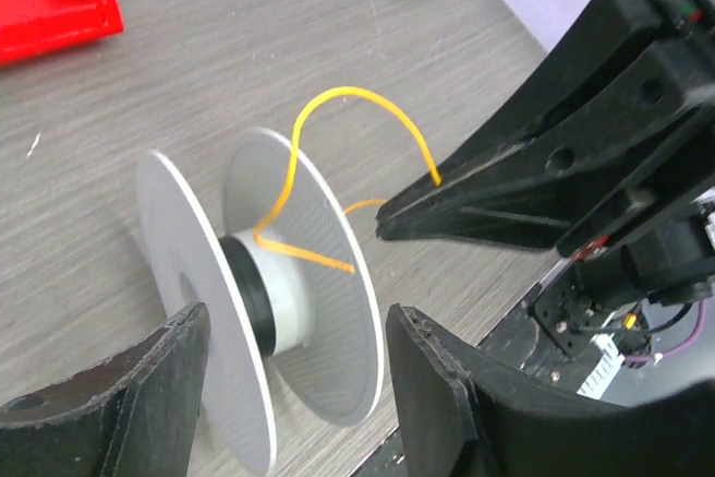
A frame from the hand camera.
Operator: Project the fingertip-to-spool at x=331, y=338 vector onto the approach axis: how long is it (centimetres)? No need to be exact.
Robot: Around 5 cm.
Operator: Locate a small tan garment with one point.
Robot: I can't spot any small tan garment.
